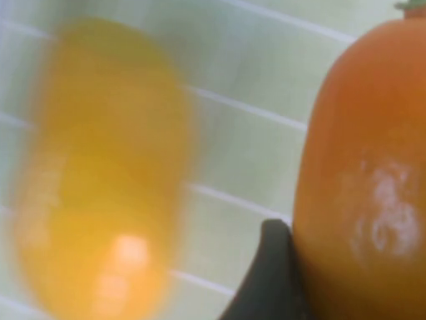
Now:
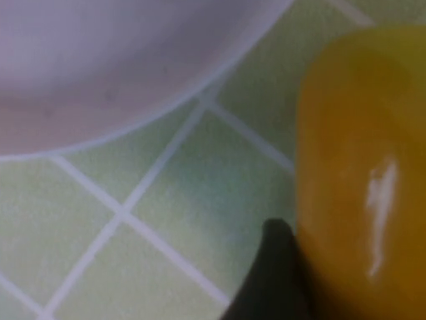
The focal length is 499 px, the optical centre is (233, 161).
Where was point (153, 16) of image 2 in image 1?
out of view
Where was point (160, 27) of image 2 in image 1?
out of view
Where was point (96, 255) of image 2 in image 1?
out of view
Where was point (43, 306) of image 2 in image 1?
out of view
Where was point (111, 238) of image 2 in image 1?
out of view
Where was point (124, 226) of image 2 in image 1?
out of view
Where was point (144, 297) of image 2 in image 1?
out of view
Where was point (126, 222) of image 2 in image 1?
out of view
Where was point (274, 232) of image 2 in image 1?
on the gripper
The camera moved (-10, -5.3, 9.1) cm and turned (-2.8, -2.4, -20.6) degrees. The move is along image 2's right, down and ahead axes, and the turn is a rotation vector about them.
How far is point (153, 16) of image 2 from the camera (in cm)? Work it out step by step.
In image 1: out of view, so can't triangulate
Depth by eye ≈ 13.0 cm
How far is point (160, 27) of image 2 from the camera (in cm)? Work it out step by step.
In image 1: out of view, so can't triangulate
Depth by eye ≈ 12.9 cm
